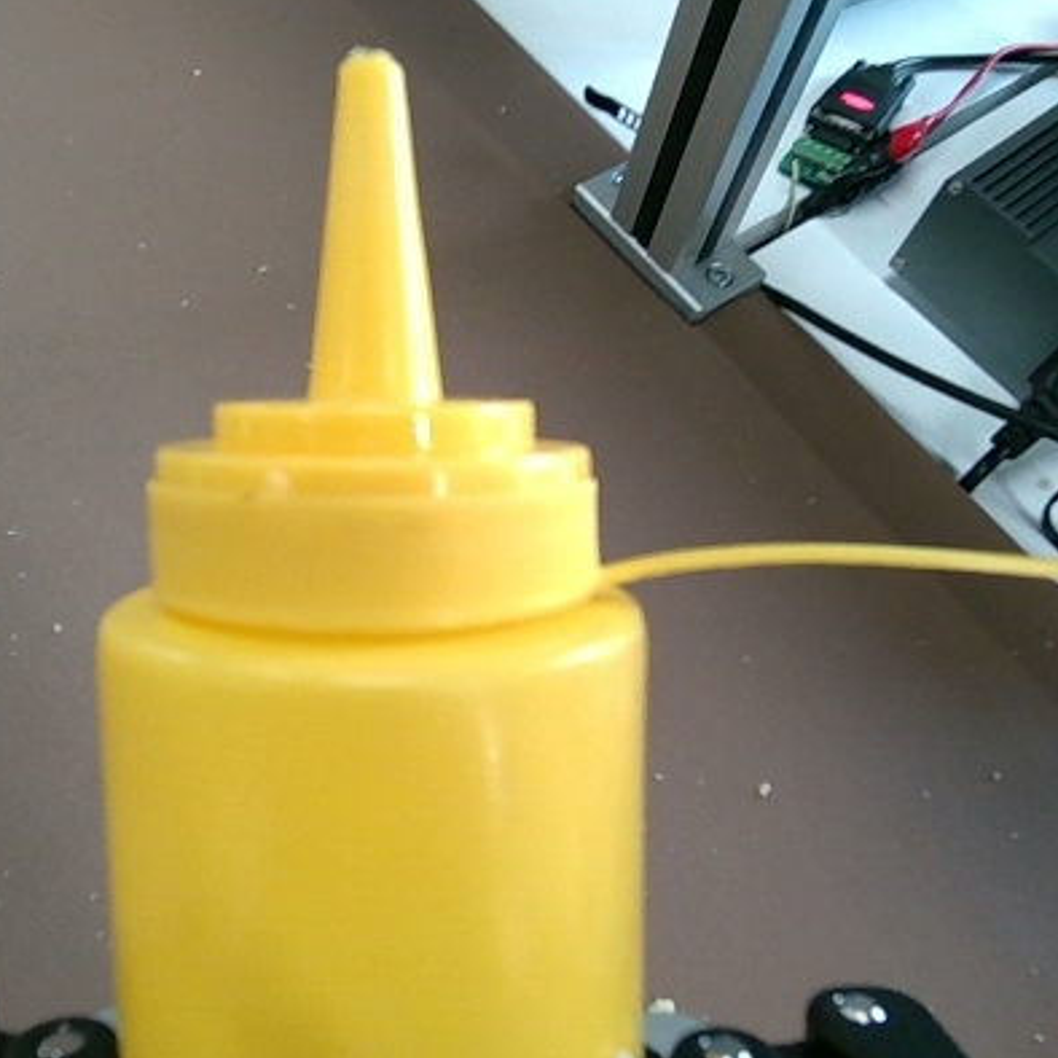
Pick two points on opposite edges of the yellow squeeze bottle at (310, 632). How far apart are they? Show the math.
Real span ≈ 4.6 cm
Edge pixels: (103, 632), (643, 632)
Span in pixels = 643 − 103 = 540 px
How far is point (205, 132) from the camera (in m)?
0.429
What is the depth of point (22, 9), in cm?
44.4
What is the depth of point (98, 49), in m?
0.441
